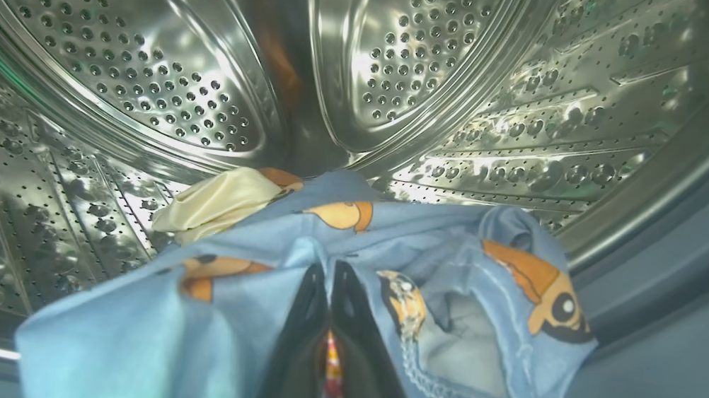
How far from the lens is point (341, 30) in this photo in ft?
1.009

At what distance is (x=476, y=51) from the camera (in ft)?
1.034

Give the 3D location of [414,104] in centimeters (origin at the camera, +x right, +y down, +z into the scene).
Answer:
(5.9, -8.9, 34.4)

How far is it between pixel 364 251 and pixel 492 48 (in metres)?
0.274

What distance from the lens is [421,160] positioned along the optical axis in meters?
0.342

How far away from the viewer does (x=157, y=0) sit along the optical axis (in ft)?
0.937

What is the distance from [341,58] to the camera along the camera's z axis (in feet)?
1.053

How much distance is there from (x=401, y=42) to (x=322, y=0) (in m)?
0.077

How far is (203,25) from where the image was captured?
0.998 ft

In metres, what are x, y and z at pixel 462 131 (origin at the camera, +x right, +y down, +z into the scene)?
(0.099, -0.061, 0.325)

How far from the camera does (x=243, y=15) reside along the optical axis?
29.9cm

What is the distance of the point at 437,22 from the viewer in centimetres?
31.4

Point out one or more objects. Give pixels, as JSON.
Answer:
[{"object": "clothes", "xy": [226, 317]}]

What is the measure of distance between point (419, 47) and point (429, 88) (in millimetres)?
37
